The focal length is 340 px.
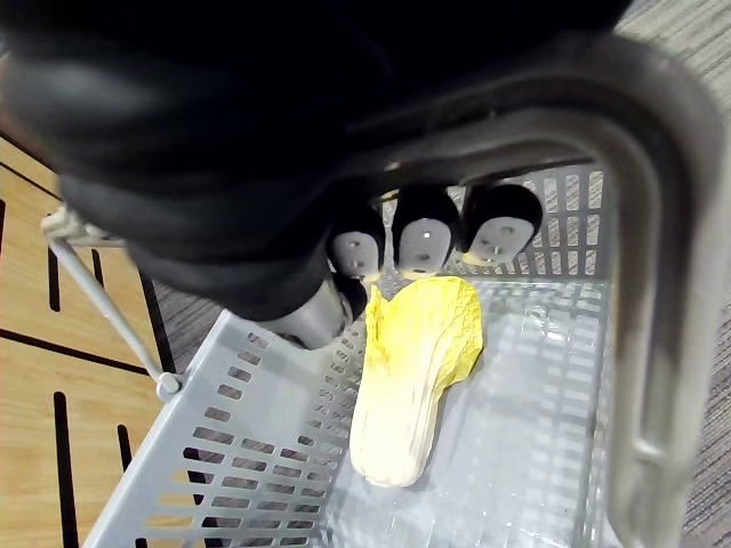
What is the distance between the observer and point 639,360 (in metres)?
0.064

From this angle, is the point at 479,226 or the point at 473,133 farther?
the point at 479,226

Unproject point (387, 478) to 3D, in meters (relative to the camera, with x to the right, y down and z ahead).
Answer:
(0.025, 0.150, 0.270)

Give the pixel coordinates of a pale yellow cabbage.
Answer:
(411, 378)

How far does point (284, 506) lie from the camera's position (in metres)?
0.281

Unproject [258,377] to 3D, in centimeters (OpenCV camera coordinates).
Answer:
(-7.1, 6.5, 25.1)

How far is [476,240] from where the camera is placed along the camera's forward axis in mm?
96

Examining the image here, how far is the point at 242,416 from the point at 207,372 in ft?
0.150

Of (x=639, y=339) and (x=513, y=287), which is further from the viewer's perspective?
(x=513, y=287)

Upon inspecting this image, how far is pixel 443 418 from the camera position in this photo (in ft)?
1.004

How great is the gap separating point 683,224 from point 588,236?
0.802 feet

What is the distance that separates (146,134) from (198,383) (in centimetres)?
20.3

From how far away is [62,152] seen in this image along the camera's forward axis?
48mm

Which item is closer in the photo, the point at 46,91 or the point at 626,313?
the point at 46,91

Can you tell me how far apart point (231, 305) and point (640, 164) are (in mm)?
79

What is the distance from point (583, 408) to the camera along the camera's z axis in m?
0.268

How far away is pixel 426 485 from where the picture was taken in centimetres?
29.1

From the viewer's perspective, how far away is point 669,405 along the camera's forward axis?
0.064 meters
